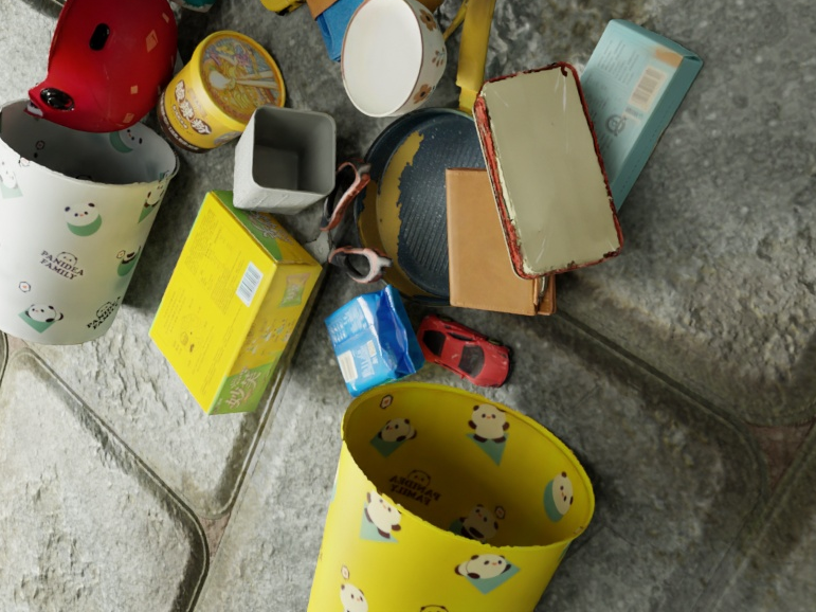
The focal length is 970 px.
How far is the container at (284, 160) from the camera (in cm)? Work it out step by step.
Opposite edges: (283, 107), (283, 214)
Real size ~ 11.6 cm
Apparent size = 214 - 107 = 107 px
Depth = focal length * real size / apparent size = 970 * 11.6 / 107 = 105.2 cm
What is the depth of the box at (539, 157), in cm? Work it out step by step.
Opposite edges: (520, 72), (572, 269)
Real size ~ 16.9 cm
Apparent size = sqrt((572 - 520)**2 + (269 - 72)**2) = 204 px
Depth = focal length * real size / apparent size = 970 * 16.9 / 204 = 80.4 cm
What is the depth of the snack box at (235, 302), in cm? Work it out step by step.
Opposite edges: (274, 217), (193, 397)
Real size ~ 22.6 cm
Apparent size = sqrt((274 - 193)**2 + (397 - 217)**2) = 197 px
Depth = focal length * real size / apparent size = 970 * 22.6 / 197 = 111.3 cm
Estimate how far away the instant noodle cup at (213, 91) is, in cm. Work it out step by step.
Opposite edges: (161, 128), (270, 54)
Real size ~ 15.3 cm
Apparent size = sqrt((270 - 161)**2 + (128 - 54)**2) = 132 px
Depth = focal length * real size / apparent size = 970 * 15.3 / 132 = 112.4 cm
